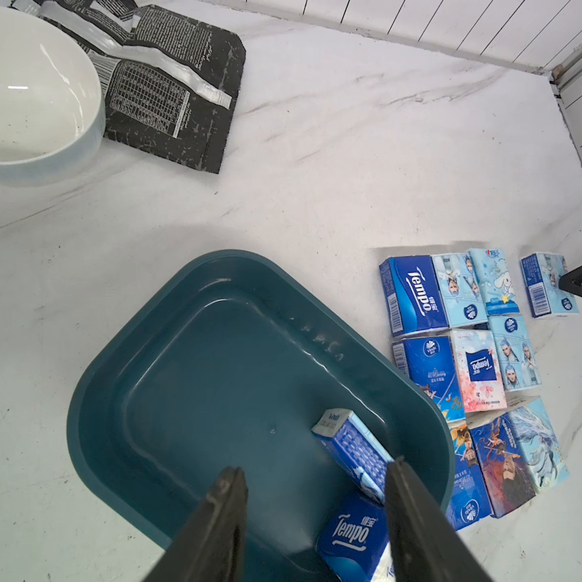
(1) Does aligning the hand with the barcoded blue packet at x=354, y=548 involve moving right? True or false?
Solution: true
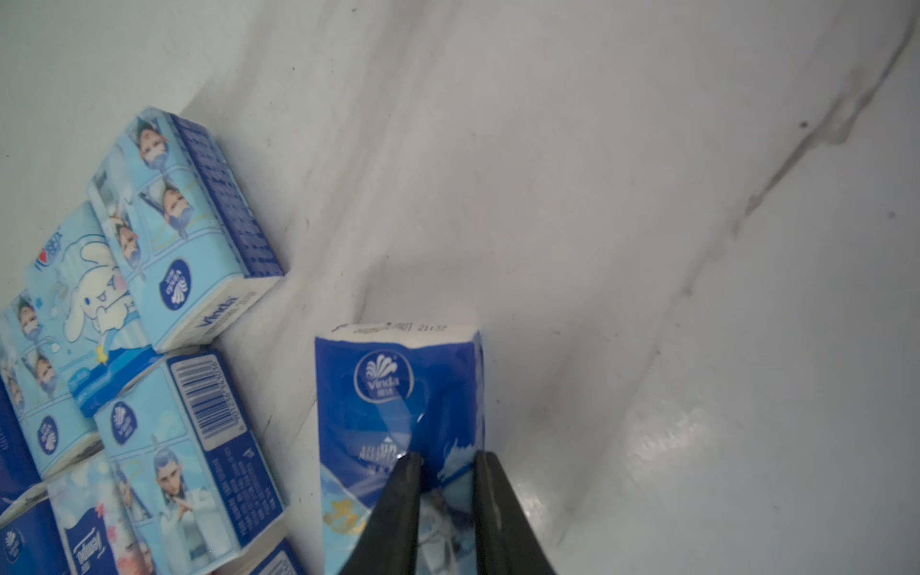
(2) Does aligning the hand with the light-blue packet at x=180, y=226 involve moving right? True or false?
Solution: false
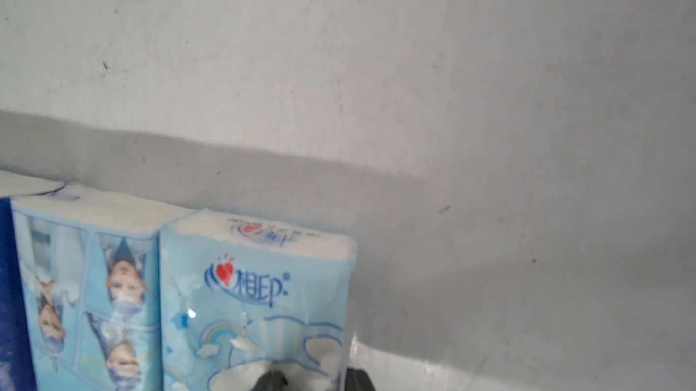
(3) Does aligning the hand with the light-blue packet at x=252, y=278 involve moving right? True or false?
Solution: false
